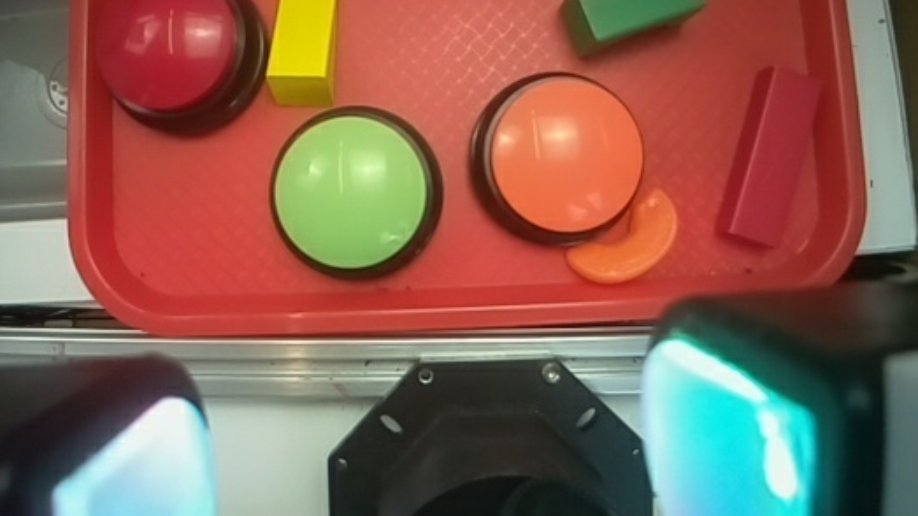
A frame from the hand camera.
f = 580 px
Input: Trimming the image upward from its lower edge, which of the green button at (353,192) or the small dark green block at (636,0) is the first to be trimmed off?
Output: The green button
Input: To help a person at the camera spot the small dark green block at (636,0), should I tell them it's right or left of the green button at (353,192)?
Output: Right
